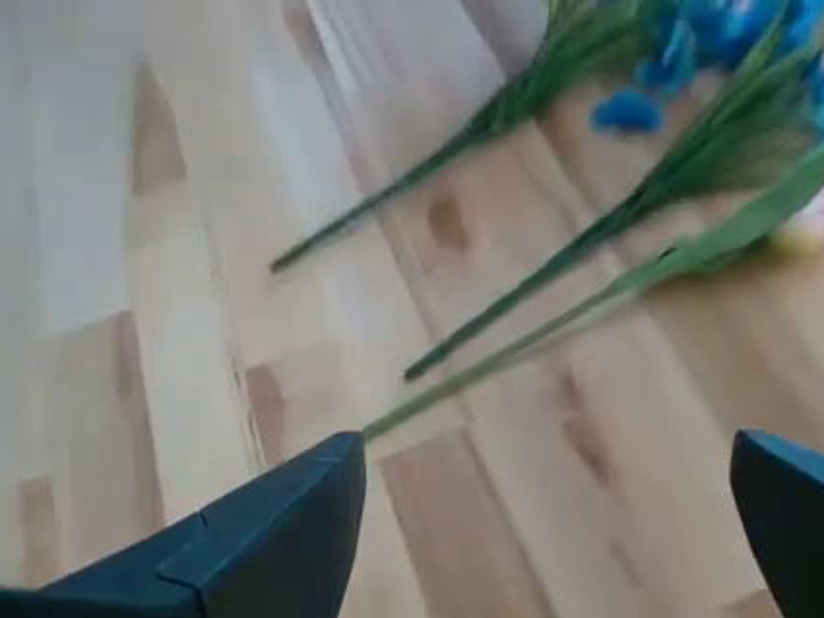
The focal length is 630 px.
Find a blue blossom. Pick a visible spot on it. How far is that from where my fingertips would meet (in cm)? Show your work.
Where the fingertips would meet: at (564, 459), depth ~ 10.9 cm
Blue blossom: at (627, 113), depth ~ 32.2 cm
Forward = object depth - fingertip depth = 32.2 - 10.9 = 21.3 cm
Right of the fingertips ~ 5.3 cm
Down from the fingertips ~ -14.1 cm
Distance = sqrt(forward**2 + right**2 + down**2) = sqrt(21.3**2 + 5.3**2 + (-14.1)**2) = 26.1 cm
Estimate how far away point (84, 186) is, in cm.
34.5
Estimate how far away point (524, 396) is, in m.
0.27
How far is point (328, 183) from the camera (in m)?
0.33
